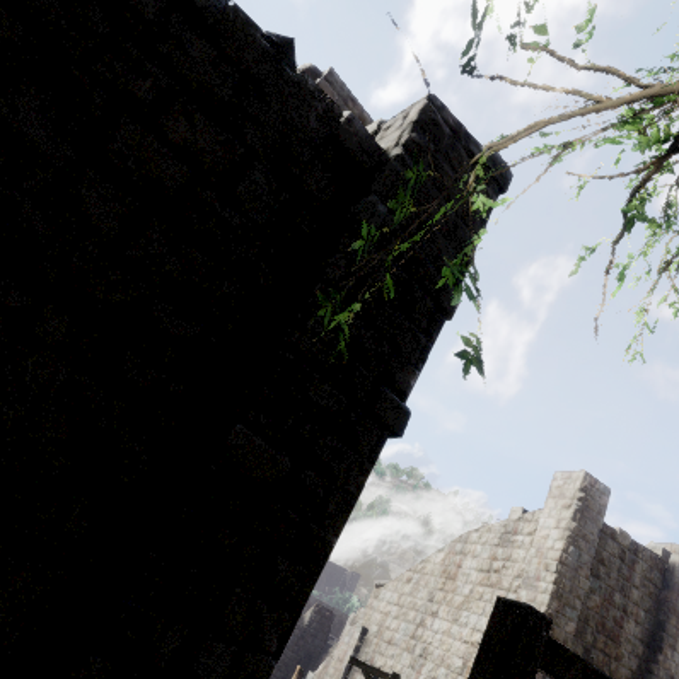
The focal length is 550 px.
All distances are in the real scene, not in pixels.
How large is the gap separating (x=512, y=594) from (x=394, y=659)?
597 cm

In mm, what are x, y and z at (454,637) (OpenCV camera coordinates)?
(3904, 10016, 16914)

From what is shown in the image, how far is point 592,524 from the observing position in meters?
15.5

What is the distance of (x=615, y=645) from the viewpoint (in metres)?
15.1

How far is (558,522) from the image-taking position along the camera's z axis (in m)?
15.6

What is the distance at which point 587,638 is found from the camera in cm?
1478

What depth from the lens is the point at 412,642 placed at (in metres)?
18.6

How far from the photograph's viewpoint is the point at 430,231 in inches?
210

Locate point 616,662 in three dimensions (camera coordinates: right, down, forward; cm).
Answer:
(857, 997, 1497)

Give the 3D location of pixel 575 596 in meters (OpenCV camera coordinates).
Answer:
(6.95, 7.53, 14.56)

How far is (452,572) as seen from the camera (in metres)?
19.0

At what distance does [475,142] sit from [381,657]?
19786 mm

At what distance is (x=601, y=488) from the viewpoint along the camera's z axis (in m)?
16.0

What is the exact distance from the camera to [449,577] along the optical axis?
19025mm

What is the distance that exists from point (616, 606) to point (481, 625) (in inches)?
168
